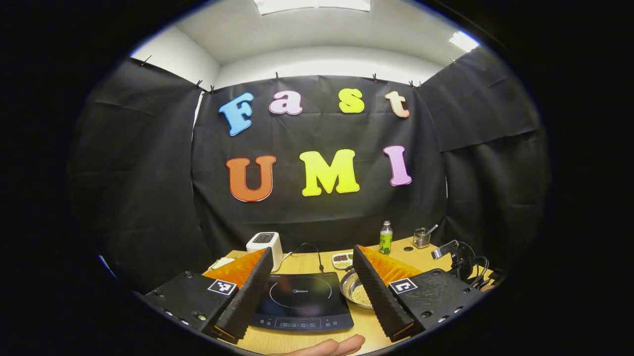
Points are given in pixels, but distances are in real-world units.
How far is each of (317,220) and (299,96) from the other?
925mm

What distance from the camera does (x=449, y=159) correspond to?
2.571ft

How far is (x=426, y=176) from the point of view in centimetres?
87.5

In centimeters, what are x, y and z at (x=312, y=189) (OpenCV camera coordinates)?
(-1.8, 5.5, 90.1)

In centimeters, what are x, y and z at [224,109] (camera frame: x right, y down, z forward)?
(-63.6, -56.7, 87.1)

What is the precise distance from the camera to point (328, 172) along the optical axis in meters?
0.914

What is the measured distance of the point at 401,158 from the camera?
91.4 cm

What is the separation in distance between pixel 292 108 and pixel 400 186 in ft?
2.945

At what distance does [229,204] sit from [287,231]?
38.9cm

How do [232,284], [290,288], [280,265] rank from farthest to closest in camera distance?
[280,265] > [290,288] > [232,284]

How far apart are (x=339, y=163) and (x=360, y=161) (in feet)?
0.437

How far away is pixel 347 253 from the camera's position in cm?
70.9

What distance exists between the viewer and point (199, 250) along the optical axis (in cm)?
67.1

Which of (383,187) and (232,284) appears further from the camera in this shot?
(383,187)

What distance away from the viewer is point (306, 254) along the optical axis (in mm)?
752

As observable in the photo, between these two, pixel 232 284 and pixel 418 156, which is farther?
pixel 418 156

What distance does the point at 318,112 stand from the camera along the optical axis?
3.062 feet

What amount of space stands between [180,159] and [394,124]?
4.615ft

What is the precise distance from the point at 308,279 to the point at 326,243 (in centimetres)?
44.4

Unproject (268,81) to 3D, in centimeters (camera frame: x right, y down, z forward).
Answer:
(-35.1, -84.0, 92.1)

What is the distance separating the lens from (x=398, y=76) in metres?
1.039

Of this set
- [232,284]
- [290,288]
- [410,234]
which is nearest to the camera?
[232,284]

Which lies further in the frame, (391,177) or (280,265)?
(391,177)
